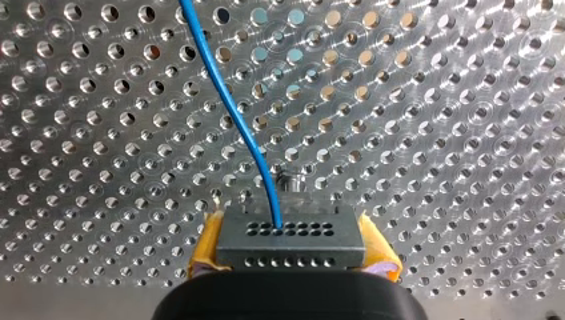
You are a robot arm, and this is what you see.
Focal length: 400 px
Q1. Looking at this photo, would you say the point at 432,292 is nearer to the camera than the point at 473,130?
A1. Nope.

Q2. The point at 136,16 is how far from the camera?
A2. About 218 mm.

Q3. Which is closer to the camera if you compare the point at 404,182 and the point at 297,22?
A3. The point at 297,22.

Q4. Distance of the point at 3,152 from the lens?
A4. About 257 mm.

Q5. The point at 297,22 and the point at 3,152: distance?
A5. About 203 mm.

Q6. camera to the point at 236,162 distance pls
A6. About 257 mm.

